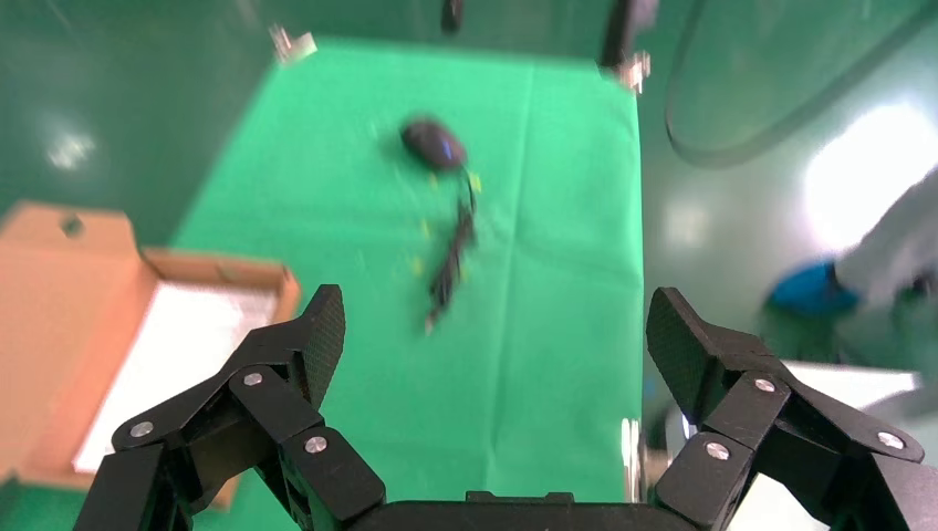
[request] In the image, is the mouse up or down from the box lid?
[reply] up
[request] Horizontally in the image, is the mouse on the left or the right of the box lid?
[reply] right
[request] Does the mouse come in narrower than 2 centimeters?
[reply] no
